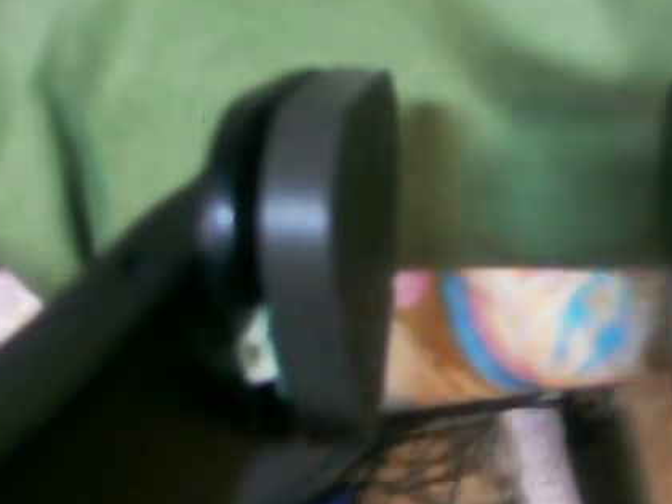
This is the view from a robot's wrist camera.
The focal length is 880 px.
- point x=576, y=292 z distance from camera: 0.148 meters
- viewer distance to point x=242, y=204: 0.090 meters
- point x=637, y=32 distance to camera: 0.114 meters
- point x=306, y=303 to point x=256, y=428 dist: 0.021 meters
